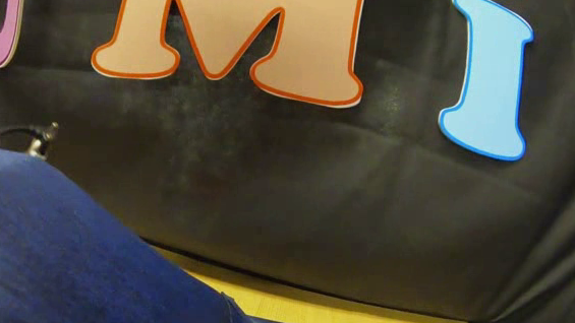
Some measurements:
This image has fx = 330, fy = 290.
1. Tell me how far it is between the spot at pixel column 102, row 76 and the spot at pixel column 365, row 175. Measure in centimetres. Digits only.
39.7
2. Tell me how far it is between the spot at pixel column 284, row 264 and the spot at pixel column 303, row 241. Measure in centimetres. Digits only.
5.5
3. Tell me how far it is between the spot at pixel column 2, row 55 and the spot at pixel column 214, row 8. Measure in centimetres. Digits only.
38.5
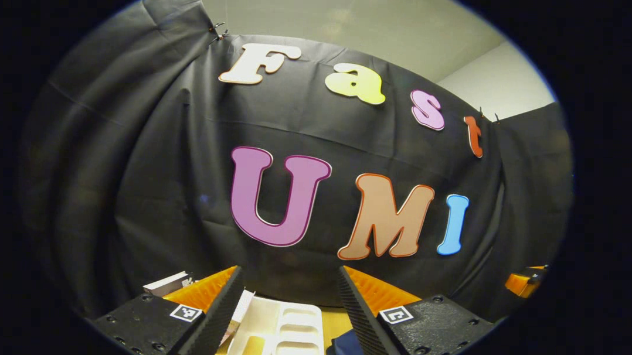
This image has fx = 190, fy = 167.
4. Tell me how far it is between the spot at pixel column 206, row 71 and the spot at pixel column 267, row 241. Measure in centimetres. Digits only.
75.9
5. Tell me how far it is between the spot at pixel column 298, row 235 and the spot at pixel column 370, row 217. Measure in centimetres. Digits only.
21.0
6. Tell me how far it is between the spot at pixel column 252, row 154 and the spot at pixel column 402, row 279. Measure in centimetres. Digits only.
65.3
